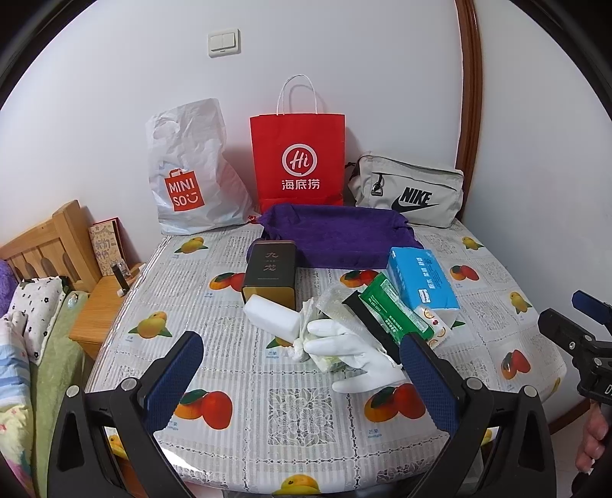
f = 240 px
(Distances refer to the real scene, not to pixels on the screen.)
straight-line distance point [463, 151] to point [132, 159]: 114 centimetres
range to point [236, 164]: 63 centimetres
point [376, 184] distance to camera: 58 centimetres
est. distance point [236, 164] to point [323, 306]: 55 centimetres
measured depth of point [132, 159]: 56 centimetres
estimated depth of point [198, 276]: 44 centimetres
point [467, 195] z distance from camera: 70 centimetres
